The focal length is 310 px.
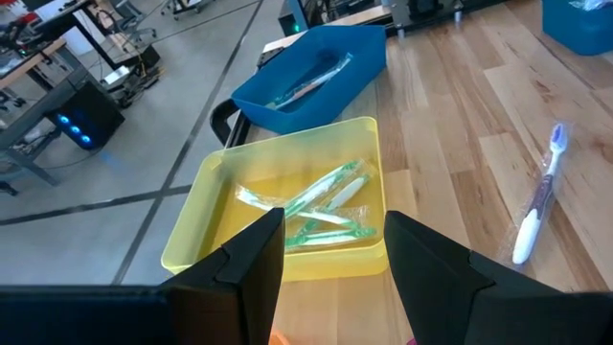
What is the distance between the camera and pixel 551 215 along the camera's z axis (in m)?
0.293

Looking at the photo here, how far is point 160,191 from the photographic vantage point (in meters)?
2.134

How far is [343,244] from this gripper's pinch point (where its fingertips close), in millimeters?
249

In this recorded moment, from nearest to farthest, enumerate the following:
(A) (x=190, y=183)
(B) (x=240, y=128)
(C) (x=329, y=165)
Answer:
(C) (x=329, y=165) → (B) (x=240, y=128) → (A) (x=190, y=183)

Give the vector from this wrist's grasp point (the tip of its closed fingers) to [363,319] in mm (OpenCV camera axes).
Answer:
(42, 117, 182)

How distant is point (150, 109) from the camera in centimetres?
323.0

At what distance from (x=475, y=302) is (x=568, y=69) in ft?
1.642

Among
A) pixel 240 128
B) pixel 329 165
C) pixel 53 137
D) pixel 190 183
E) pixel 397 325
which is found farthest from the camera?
pixel 53 137

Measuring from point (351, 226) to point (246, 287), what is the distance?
11.41 inches

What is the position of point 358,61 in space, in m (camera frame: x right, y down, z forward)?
(0.084, -0.188, 0.514)

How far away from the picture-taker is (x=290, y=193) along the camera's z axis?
0.439 meters

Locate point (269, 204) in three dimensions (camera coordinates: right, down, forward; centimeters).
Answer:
(-5.2, 3.9, 41.5)

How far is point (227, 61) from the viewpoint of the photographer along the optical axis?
3.355m

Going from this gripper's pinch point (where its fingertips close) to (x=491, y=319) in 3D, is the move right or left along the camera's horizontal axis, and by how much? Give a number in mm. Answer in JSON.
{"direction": "right", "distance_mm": 22}

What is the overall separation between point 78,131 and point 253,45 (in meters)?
1.931

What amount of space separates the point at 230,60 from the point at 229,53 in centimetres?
23.1

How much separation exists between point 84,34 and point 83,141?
1526 millimetres

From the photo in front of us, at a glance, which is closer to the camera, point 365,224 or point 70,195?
point 365,224

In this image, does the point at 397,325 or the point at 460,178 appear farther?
the point at 460,178

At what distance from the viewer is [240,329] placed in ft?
0.199

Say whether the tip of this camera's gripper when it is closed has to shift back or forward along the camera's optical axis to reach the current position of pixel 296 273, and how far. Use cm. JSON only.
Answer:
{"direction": "forward", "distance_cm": 21.7}

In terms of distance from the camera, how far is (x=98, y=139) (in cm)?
300.4

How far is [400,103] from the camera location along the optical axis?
1.602ft

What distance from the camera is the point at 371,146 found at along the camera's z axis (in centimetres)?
41.3

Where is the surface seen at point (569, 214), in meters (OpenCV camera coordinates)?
(0.245, 0.037, 0.288)

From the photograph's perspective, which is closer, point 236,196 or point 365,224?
point 365,224

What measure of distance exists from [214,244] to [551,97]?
0.478m
